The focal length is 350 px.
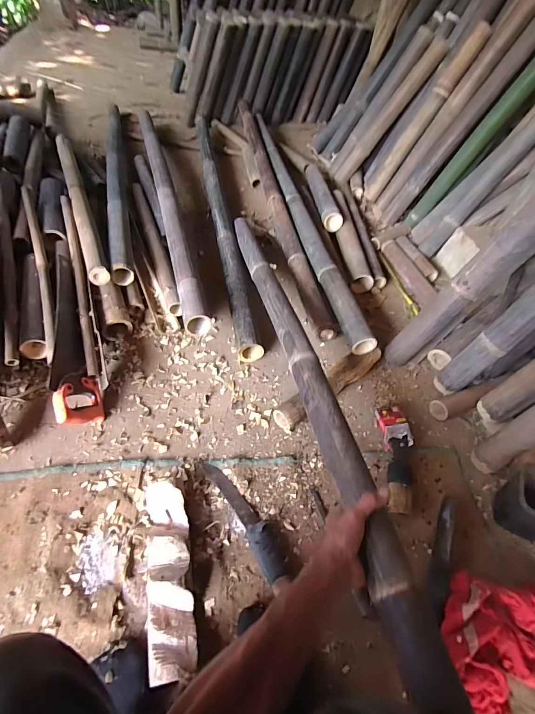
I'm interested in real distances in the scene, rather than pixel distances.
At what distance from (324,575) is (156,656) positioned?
30.4 centimetres

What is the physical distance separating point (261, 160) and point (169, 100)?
1.048 m

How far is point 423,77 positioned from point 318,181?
1.796 feet

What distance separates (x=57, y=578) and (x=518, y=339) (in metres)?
1.030

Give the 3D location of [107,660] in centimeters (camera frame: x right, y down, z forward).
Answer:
(-24.2, 45.8, 53.2)

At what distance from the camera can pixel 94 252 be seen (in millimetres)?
950

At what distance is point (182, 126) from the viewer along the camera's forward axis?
1.903 meters

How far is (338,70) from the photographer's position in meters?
1.956

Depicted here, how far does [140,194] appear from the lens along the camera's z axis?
1335 mm

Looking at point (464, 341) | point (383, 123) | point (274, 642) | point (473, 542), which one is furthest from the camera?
point (383, 123)

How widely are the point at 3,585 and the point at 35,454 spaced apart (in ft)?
0.789

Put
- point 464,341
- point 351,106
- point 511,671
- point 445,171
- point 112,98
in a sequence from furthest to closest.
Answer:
point 112,98 → point 351,106 → point 445,171 → point 464,341 → point 511,671

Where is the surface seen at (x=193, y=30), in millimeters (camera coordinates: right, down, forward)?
(-400, -1759, 1902)

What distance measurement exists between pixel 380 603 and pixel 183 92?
2.694m

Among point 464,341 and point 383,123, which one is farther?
point 383,123

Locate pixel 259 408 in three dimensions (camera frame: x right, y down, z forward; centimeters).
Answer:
(-1.9, 12.9, 87.9)

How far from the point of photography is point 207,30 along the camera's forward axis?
1663 millimetres

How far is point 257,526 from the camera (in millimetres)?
676

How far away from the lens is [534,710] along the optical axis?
568 millimetres

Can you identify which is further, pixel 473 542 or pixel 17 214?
pixel 17 214

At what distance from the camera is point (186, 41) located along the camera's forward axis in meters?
1.993

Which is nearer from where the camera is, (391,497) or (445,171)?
(391,497)

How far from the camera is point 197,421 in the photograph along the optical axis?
2.748 feet
